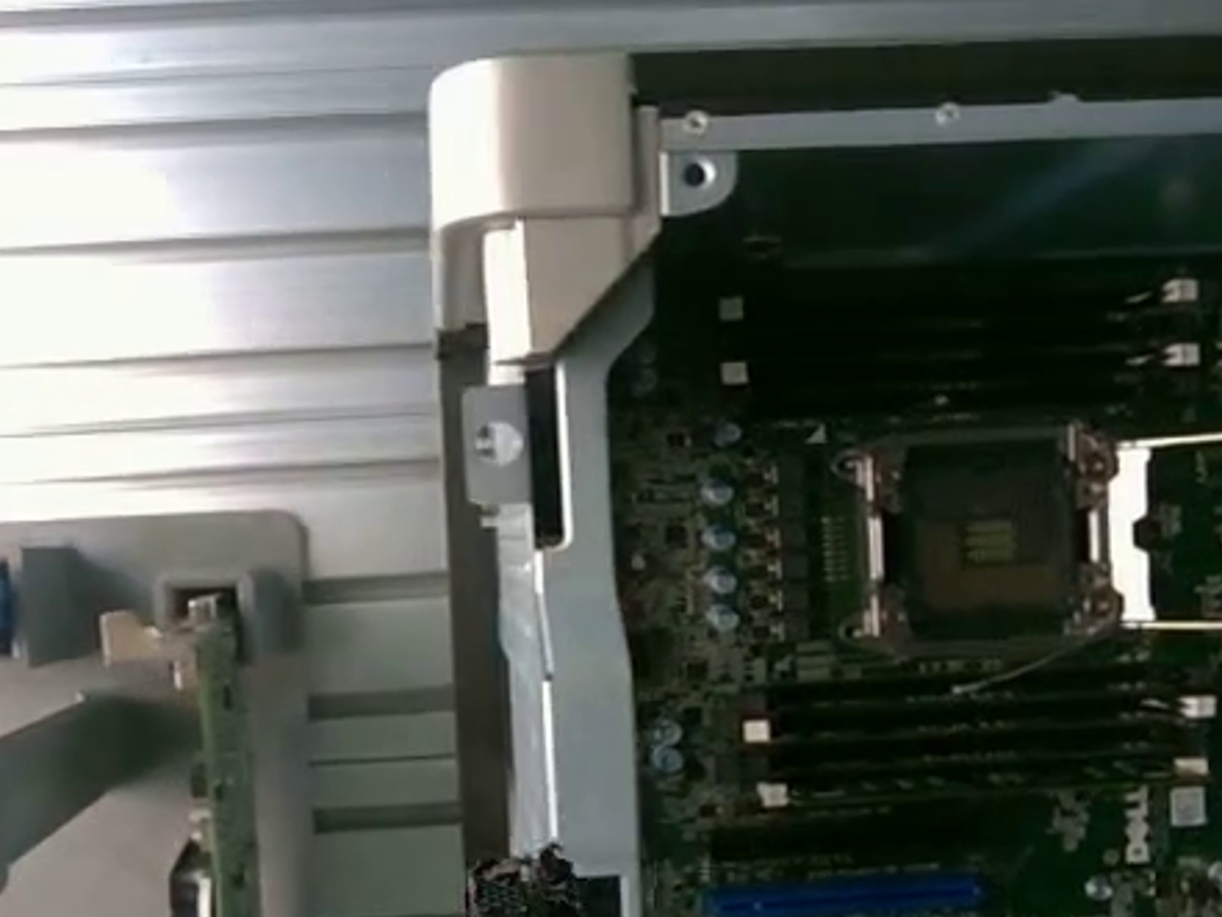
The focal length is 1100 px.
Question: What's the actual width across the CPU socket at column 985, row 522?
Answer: Roughly 8.1 centimetres

